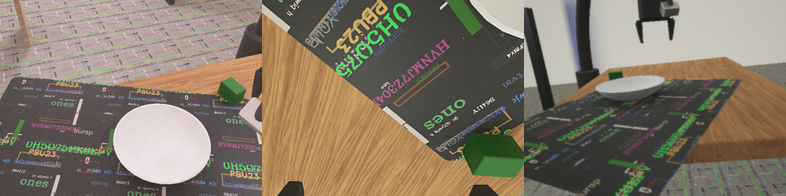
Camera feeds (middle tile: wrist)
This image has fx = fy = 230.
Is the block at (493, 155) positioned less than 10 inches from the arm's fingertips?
Yes.

